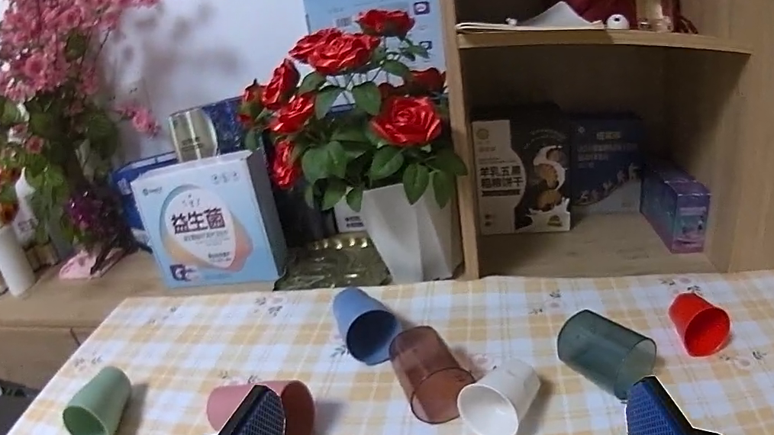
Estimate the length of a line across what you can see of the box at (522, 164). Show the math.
True size ≈ 22.7 cm
Endpoints: (519, 108), (526, 231)
Size in the image = √((526 - 519)² + (231 - 108)²) = 123 px
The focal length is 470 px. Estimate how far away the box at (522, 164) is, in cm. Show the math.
Distance from the camera = focal length · true size / size in the image = 470 · 22.7 / 123 = 86.7 cm
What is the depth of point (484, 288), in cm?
67.4
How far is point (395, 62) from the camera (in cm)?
52.8
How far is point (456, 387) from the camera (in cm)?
44.8
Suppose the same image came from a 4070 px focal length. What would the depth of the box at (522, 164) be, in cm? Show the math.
Distance from the camera = focal length · true size / size in the image = 4070 · 22.7 / 123 = 751.1 cm
